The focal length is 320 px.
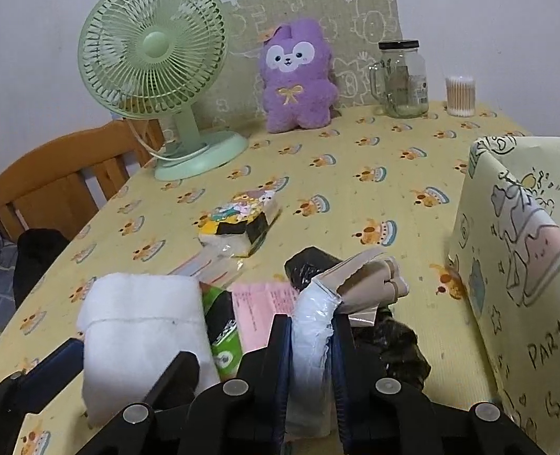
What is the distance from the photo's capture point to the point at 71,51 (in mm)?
590

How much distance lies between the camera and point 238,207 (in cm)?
30.1

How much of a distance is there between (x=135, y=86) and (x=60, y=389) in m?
0.375

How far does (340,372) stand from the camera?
8.3 centimetres

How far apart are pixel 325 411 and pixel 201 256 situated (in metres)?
0.176

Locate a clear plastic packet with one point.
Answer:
[311, 317]

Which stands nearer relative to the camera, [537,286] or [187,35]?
[537,286]

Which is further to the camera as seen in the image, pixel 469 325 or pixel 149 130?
pixel 149 130

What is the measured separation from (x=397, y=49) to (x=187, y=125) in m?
0.372

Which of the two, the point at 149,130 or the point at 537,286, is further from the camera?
the point at 149,130

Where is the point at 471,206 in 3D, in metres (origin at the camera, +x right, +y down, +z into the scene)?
(0.102, -0.012, 0.152)

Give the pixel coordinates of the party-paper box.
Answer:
(547,302)

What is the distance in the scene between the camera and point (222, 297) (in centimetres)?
20.7

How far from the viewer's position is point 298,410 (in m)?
0.102

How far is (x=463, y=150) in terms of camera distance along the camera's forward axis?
362 millimetres

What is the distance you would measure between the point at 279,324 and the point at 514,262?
9.5cm

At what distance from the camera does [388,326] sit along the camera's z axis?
0.145 metres

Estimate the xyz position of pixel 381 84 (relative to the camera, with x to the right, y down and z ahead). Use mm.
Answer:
(171, -252, 503)

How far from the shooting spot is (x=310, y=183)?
1.205 feet
